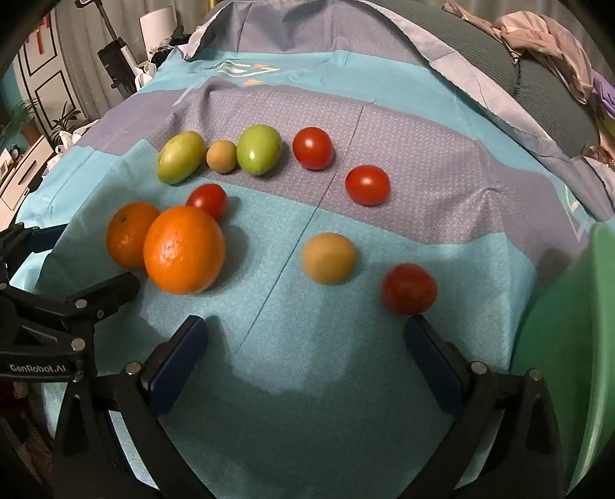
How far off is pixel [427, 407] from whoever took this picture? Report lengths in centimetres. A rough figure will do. Looks like 8cm.
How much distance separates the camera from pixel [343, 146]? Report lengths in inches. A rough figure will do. About 7in.
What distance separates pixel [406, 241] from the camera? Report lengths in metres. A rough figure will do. Maybe 0.14m.
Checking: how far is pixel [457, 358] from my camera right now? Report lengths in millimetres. It's about 68mm away.
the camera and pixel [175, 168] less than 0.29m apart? yes
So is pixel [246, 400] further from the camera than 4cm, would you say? yes
